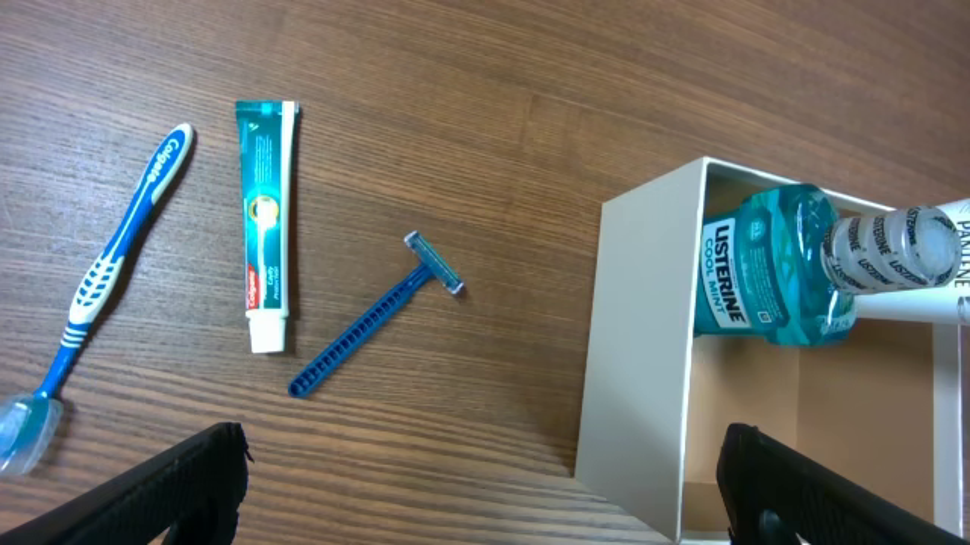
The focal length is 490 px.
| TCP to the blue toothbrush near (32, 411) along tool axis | 10.6 centimeters |
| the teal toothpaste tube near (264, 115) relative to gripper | 12.5 centimeters left, then 3.1 centimeters up, then 21.7 centimeters forward |
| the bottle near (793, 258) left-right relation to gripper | right |
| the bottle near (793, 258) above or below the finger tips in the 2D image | above |
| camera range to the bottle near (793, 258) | 21.8 centimeters |
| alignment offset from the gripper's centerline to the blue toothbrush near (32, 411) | 21.2 centimeters left, then 8.6 centimeters down |
